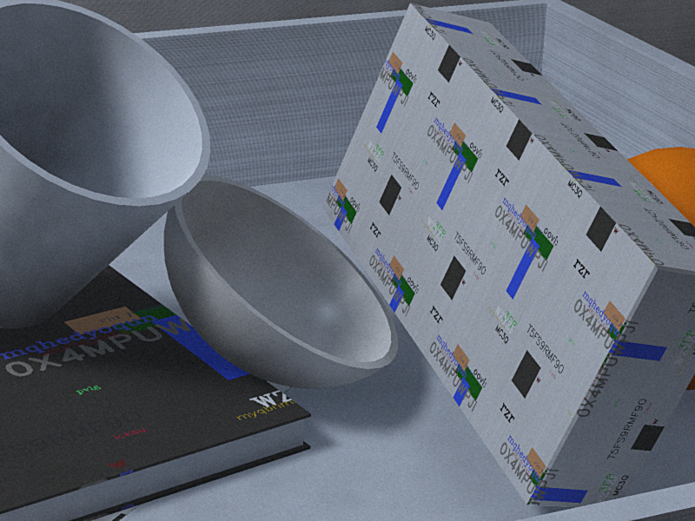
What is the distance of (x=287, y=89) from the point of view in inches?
28.33

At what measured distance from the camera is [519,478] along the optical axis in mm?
479

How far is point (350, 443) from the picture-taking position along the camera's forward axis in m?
0.525

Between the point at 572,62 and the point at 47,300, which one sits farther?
the point at 572,62

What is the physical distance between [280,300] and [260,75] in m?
0.161

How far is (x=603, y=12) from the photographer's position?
3.748 ft

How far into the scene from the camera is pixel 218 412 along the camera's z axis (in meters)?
0.514

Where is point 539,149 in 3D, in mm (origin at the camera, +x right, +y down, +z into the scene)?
(57, -33, 491)

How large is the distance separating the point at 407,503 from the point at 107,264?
12.5 centimetres

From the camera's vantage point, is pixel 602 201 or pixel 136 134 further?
pixel 136 134

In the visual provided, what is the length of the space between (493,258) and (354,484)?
8.1 cm

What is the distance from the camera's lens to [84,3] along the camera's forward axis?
1.026 m

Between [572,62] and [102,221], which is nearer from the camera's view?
[102,221]

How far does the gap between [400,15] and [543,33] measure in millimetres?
74

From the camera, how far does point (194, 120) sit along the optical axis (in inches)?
21.06

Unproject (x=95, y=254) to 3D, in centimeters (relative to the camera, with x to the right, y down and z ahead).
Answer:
(-7.8, -0.2, 51.3)

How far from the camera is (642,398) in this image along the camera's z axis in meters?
0.467
